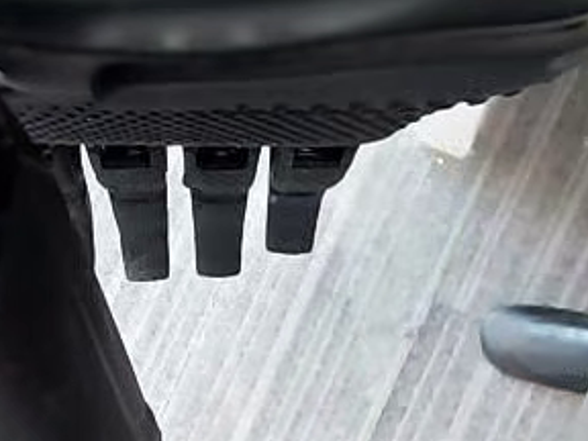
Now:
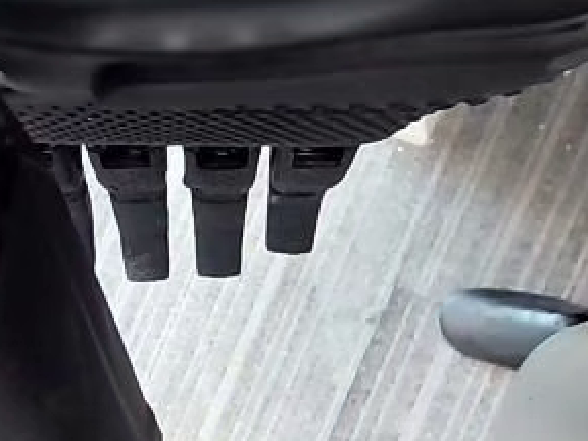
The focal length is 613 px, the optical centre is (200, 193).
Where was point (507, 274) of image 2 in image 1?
[549, 291]
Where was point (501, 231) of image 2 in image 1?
[544, 248]
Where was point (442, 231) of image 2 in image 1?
[484, 246]
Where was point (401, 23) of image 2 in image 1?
on the gripper
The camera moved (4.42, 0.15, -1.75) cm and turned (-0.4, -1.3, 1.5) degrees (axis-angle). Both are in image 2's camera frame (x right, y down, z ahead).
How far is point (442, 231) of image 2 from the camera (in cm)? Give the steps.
In image 1: (484, 246)
Lens distortion: small
Corrected for the turn = (484, 246) rotated by (0.4, 1.3, -1.5) degrees = (502, 235)
Disparity in x = 502 - 442 = 60 px
Pixels from centre = 502 - 200 = 302 px
Depth = (focal length * move right - pixels from centre * move ahead) / disparity = (613 * 4.42 - 302 * (-1.75)) / 60 = (2709.46 - (-528.5)) / 60 = 3237.96 / 60 = 54.0 cm
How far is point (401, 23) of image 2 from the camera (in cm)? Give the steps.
In image 1: it moves with the camera, so can't triangulate
Depth ~ 6.2 cm
